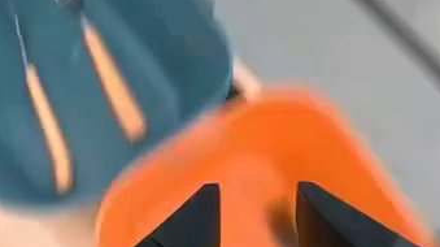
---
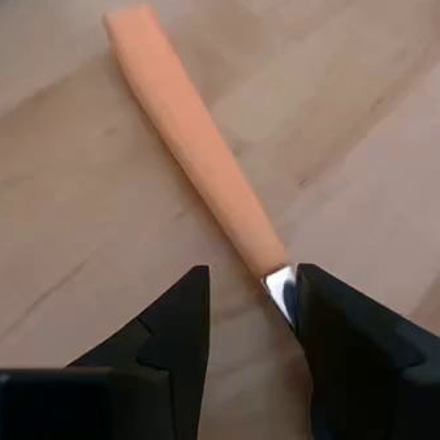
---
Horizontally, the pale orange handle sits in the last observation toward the left.
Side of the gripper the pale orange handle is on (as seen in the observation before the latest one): left
